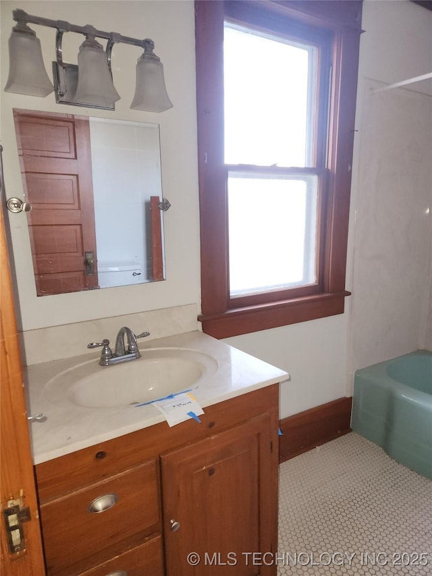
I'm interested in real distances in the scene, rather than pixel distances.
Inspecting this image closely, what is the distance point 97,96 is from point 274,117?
893mm

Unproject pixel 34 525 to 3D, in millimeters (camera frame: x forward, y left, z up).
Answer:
(603, 302, -394)

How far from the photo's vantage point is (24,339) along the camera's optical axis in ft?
3.79

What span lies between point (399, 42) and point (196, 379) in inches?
82.7

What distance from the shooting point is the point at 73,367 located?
1161 millimetres

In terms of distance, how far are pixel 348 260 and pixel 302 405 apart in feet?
2.74

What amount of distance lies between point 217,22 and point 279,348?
1.42m

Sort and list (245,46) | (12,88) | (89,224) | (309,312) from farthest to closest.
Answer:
1. (309,312)
2. (245,46)
3. (89,224)
4. (12,88)

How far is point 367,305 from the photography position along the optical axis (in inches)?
83.9

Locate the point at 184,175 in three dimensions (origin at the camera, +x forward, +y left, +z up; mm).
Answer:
(1410, 122, 436)

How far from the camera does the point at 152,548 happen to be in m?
0.94

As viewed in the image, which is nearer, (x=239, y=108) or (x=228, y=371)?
(x=228, y=371)

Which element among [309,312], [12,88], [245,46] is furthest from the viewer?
[309,312]

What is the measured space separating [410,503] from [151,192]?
5.78ft

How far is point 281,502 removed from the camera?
1649 millimetres

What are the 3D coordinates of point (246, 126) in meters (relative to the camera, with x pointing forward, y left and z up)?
(1.62, -0.13, 0.72)

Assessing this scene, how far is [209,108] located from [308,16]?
697mm

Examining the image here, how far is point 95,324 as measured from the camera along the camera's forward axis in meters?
1.27

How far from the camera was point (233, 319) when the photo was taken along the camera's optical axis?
5.26 ft

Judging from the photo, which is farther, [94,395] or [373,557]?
[373,557]

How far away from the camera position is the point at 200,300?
1.52m

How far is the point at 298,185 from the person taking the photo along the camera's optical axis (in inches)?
72.2

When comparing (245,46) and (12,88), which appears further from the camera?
(245,46)
